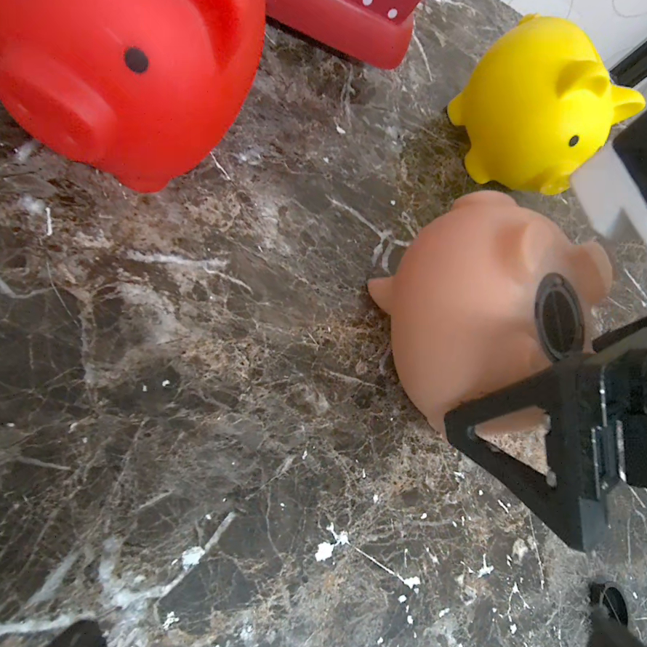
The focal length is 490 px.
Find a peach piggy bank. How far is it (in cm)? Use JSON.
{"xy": [491, 292], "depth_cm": 23.3}
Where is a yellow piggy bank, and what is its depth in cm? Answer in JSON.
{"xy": [540, 105], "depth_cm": 34.4}
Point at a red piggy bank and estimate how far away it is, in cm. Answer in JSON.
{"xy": [113, 29], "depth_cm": 15.4}
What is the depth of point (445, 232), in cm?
25.0
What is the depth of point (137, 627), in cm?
18.4
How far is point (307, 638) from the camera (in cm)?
21.9
